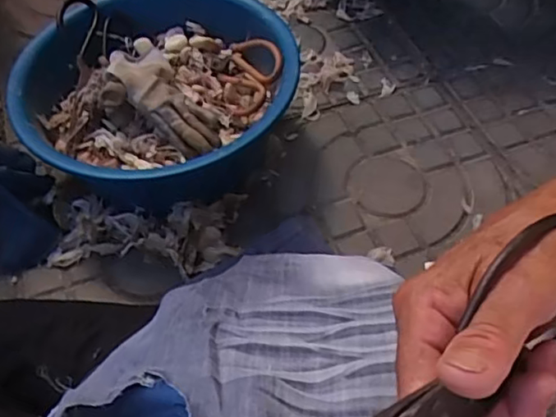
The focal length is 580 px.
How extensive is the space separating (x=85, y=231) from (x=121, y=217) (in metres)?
0.052

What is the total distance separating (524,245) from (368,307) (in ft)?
0.501

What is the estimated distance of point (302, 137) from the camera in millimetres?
772

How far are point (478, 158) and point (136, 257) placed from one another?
0.436m

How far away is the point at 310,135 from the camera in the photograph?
0.774 meters

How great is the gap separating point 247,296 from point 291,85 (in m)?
0.327

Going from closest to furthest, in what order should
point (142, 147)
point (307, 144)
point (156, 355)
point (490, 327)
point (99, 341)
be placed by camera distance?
point (490, 327) → point (156, 355) → point (99, 341) → point (142, 147) → point (307, 144)

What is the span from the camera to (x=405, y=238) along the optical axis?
0.684 metres

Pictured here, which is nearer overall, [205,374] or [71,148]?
[205,374]

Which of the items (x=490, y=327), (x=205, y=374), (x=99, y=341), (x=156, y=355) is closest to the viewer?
(x=490, y=327)

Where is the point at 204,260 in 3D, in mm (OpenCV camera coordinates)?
(-86, 61, 674)

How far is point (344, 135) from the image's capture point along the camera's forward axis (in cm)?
77.1

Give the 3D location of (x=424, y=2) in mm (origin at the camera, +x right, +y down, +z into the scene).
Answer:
(215, -304, 874)

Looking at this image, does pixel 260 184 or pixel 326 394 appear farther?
pixel 260 184

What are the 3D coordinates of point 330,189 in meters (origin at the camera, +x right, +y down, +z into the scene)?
(0.065, -0.024, 0.730)

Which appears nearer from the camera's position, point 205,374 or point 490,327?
point 490,327

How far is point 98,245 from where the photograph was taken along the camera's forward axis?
0.681m

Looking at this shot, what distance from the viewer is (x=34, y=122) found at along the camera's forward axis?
2.175ft

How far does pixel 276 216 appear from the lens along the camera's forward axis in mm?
710

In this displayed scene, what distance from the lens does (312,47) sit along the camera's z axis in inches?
33.43

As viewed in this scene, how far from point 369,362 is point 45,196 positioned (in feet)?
1.611

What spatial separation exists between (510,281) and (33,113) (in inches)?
23.45

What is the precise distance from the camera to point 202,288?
38.4 centimetres
